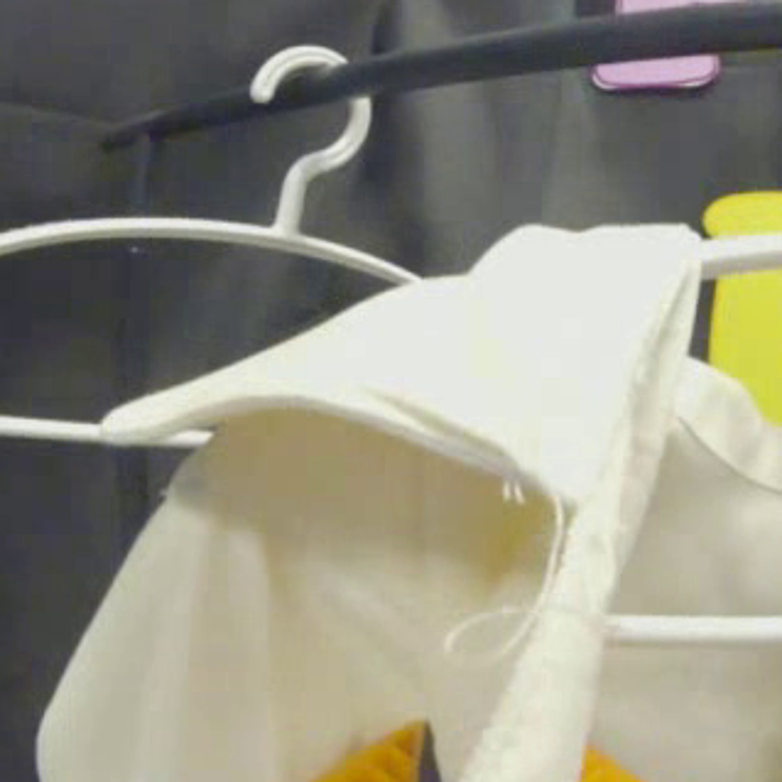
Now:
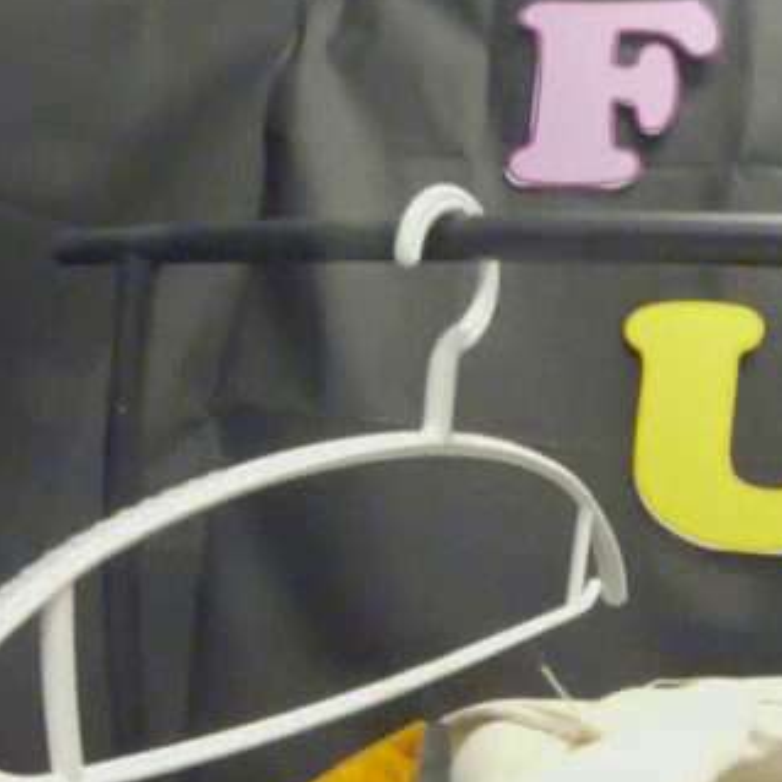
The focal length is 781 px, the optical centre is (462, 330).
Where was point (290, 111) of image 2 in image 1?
[395, 34]
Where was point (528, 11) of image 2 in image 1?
out of view
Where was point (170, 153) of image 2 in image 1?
hidden
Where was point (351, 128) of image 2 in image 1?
hidden
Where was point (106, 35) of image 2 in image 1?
out of view
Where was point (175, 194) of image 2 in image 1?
[284, 118]
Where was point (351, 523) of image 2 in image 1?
hidden
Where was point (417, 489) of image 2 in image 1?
hidden
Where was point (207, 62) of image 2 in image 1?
out of view
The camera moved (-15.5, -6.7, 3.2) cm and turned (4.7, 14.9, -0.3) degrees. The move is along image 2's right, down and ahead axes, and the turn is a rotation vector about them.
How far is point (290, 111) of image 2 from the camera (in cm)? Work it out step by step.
Same point in image 1: (395, 34)
Lens distortion: too large to triangulate
Estimated depth ≈ 122.2 cm
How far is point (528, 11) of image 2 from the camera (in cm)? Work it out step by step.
Same point in image 1: out of view, so can't triangulate
Estimated depth ≈ 118.5 cm
